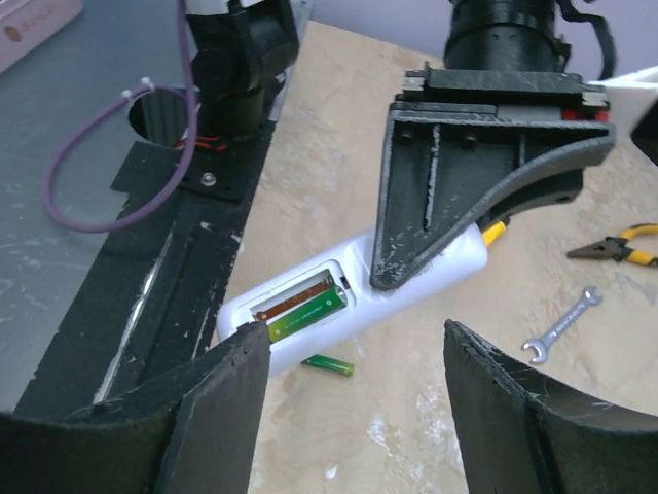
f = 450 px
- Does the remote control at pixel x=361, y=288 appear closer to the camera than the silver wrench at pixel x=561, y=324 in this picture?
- yes
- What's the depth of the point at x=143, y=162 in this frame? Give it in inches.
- 17.6 in
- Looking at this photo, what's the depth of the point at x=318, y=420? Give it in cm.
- 34.1 cm
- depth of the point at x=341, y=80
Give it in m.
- 0.584 m
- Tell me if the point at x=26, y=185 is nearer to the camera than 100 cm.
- yes
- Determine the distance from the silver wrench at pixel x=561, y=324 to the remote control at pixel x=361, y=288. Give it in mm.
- 313 mm
